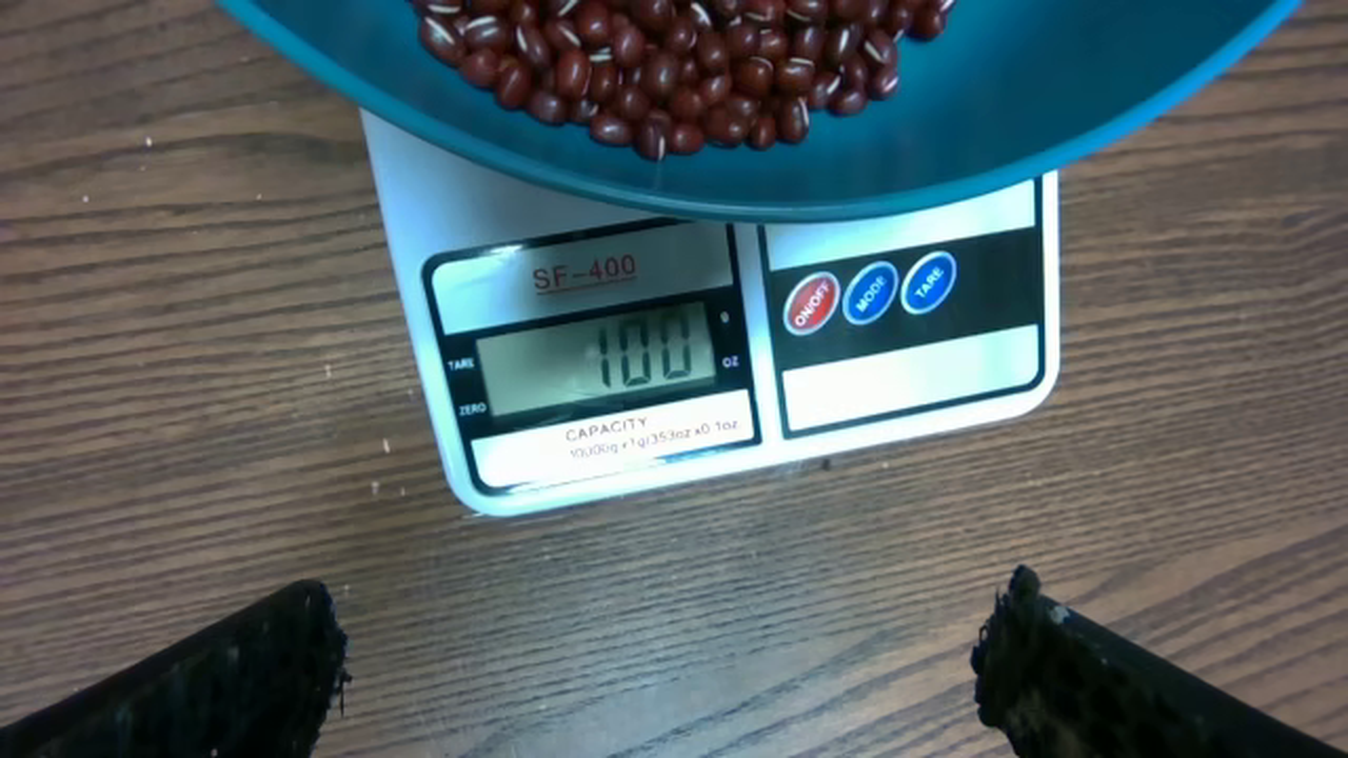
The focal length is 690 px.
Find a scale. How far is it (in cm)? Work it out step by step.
Location: (658, 350)
Opposite edges: (407, 312), (1055, 370)
Span in the image = sqrt((1055 - 407)^2 + (370 - 312)^2) = 651 px
Real span: about 15.5 cm
Depth = focal length * real span / span in the image = 690 * 15.5 / 651 = 16.4 cm
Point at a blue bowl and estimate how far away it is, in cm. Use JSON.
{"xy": [1037, 83], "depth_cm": 10.0}
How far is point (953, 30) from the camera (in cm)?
12.6
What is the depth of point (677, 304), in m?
0.155
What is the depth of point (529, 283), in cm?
15.0
